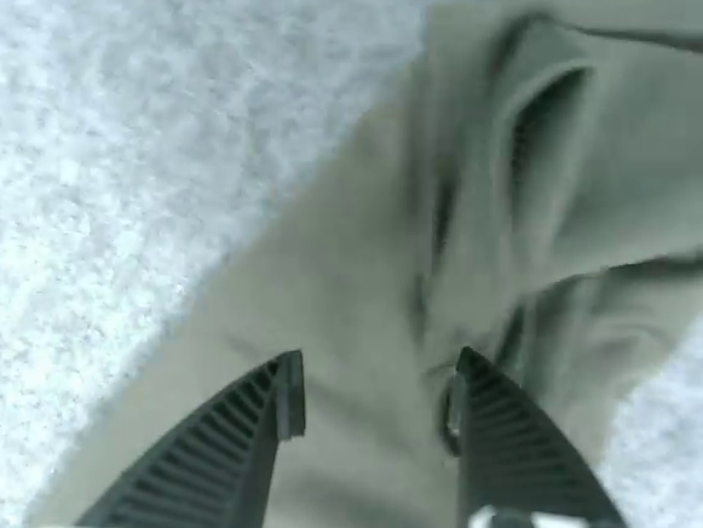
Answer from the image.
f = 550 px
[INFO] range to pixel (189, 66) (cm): 15.5
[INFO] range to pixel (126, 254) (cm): 16.9
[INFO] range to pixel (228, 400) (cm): 11.1
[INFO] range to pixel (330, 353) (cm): 17.6
